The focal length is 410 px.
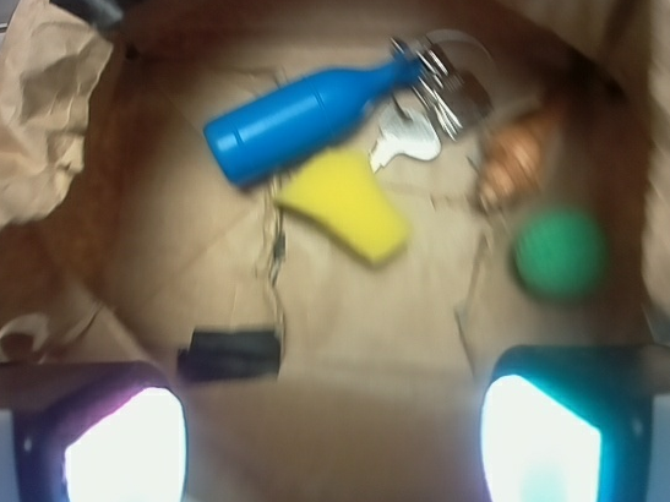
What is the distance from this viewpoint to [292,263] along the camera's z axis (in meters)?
0.205

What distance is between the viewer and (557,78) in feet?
0.620

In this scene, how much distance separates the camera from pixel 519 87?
0.627 ft

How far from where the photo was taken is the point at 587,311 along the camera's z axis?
0.194m

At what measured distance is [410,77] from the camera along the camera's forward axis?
0.196 metres

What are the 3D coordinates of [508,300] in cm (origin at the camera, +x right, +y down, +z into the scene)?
(8.6, 2.5, 20.2)

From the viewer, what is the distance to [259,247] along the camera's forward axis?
0.672 feet

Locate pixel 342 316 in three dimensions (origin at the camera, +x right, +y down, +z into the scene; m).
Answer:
(0.004, 0.033, 0.205)

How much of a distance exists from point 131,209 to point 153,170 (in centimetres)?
2.3

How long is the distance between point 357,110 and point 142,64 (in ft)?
0.379

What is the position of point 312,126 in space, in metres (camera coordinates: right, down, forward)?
(-0.010, -0.056, 0.182)

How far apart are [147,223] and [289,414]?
122 millimetres

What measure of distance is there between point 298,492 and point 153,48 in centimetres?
23.9

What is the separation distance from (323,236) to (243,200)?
45 mm

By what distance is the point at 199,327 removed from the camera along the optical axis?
0.204 meters

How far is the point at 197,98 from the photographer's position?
20.4 cm

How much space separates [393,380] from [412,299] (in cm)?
4.2

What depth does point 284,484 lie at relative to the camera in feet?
0.662
